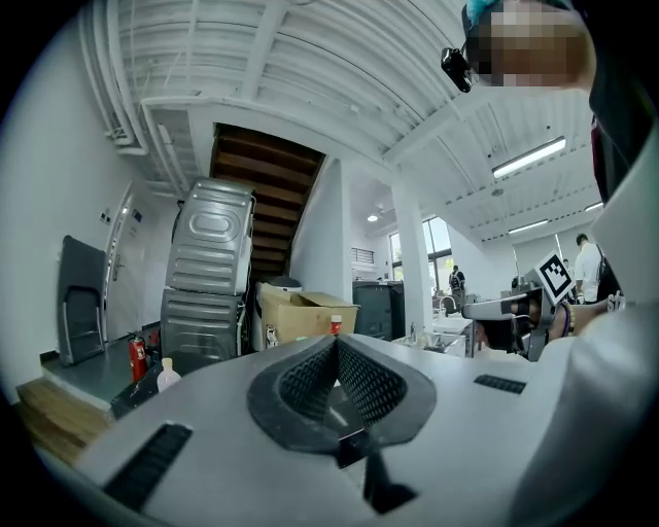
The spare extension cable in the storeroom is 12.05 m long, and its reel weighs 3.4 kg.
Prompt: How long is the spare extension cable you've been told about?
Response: The spare extension cable is 12.05 m long.

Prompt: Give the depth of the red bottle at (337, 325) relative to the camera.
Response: 0.8m

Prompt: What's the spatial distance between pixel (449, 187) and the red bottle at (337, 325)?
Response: 3.0m

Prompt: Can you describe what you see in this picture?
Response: A fisheye view over a pale table with black gripper fingers in front, an open cardboard box, stacked grey cases and a staircase behind, and people on the right of a white room.

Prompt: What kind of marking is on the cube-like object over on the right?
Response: A black and white square-patterned marker

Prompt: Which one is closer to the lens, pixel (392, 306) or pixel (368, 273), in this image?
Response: pixel (392, 306)

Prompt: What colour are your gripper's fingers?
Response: Black

